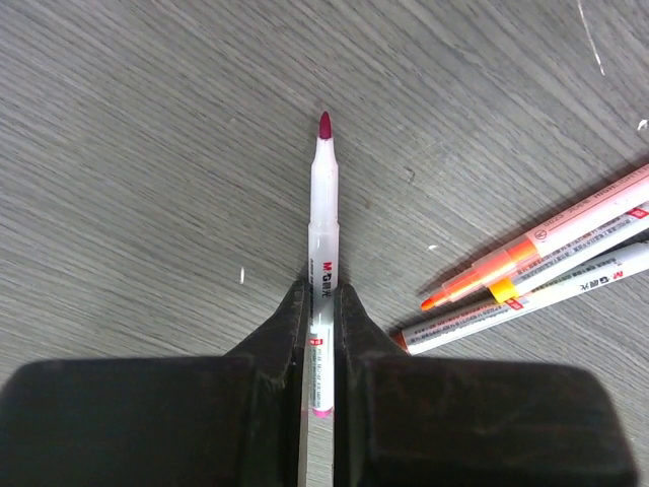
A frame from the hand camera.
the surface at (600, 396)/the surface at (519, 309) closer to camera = surface at (600, 396)
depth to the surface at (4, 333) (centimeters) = 15.6
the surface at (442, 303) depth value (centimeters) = 14.9
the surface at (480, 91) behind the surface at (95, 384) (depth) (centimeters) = 7.9
